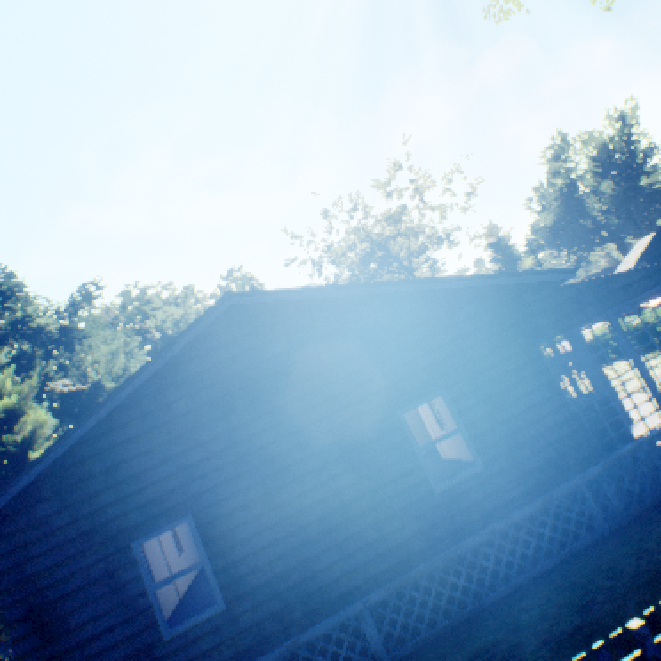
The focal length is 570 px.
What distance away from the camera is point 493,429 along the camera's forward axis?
1085 centimetres

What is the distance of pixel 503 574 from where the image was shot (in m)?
11.2

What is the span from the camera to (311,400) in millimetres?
10691

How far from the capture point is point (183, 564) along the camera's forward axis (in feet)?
70.5

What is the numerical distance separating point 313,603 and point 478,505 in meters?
3.29

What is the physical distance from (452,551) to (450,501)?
2.61ft

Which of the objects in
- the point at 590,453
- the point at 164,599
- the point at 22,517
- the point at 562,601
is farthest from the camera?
the point at 164,599

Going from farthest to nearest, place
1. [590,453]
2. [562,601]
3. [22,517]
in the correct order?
[590,453], [22,517], [562,601]

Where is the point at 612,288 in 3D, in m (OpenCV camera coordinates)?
(5.57, -0.86, 11.04)

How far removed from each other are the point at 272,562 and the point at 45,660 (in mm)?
3701

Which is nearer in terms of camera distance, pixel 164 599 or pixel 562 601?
pixel 562 601

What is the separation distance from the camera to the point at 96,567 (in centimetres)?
994

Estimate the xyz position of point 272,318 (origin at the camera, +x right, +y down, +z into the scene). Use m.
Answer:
(-1.08, -0.27, 10.90)

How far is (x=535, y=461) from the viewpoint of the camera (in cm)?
1081

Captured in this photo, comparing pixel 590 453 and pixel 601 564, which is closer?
pixel 601 564

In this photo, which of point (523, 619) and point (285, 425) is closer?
point (523, 619)

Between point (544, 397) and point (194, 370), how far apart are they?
21.8 feet

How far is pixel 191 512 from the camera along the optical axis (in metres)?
10.2

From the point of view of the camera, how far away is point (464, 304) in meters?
11.3

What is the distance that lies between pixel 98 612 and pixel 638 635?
26.6 feet

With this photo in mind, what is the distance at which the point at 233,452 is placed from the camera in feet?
34.2

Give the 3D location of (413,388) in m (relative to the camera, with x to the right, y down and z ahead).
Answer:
(1.57, 1.04, 10.88)

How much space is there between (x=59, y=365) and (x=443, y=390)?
50179 mm
